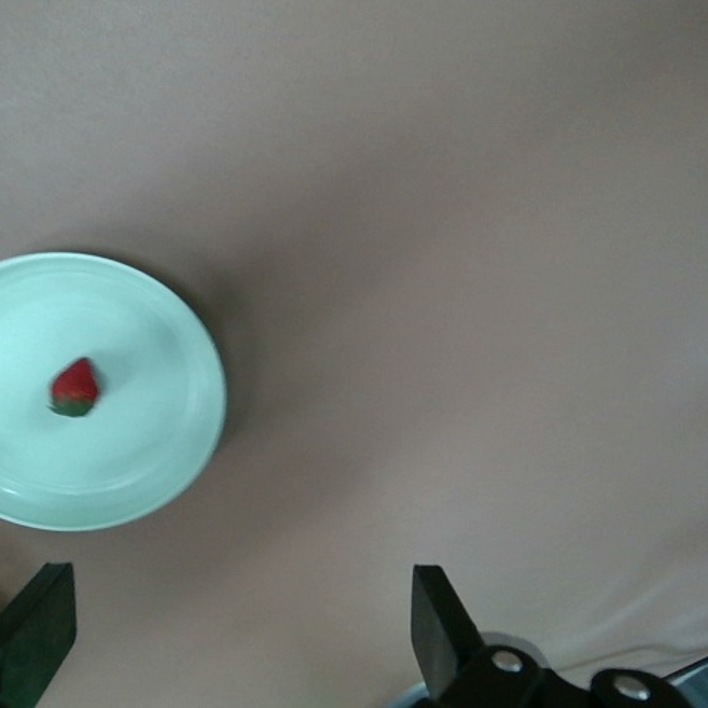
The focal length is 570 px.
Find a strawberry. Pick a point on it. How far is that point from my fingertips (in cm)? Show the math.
Where the fingertips would meet: at (246, 576), depth ≈ 16.4 cm
Strawberry: at (75, 391), depth ≈ 36.5 cm
Forward = object depth - fingertip depth = 36.5 - 16.4 = 20.1 cm
Right of the fingertips ≈ -12.1 cm
Down from the fingertips ≈ -4.2 cm
Distance = √(forward² + right² + down²) = √(20.1² + (-12.1)² + (-4.2)²) = 23.8 cm
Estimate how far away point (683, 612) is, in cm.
63.2
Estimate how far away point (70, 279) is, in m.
0.363
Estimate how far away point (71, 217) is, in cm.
35.8
